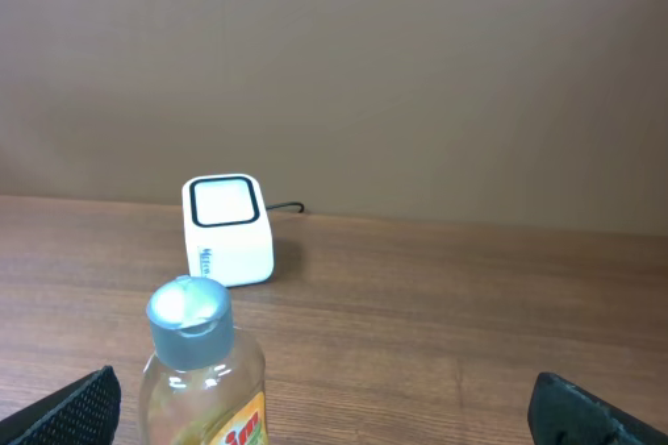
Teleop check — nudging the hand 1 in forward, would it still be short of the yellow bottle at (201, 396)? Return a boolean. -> true
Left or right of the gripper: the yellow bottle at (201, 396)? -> Left, judging by the image.
